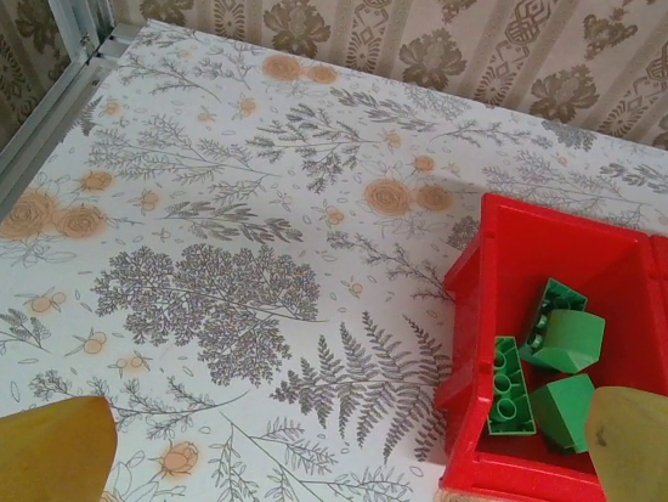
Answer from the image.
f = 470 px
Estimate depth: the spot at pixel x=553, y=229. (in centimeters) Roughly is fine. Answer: 32 cm
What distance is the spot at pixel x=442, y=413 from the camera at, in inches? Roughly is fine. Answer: 12 in
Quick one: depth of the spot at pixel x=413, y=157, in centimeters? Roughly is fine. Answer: 44 cm
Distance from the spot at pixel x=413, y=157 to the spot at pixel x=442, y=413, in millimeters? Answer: 229 mm
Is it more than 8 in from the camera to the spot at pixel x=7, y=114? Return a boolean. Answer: true
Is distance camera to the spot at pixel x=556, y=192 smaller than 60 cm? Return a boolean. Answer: true
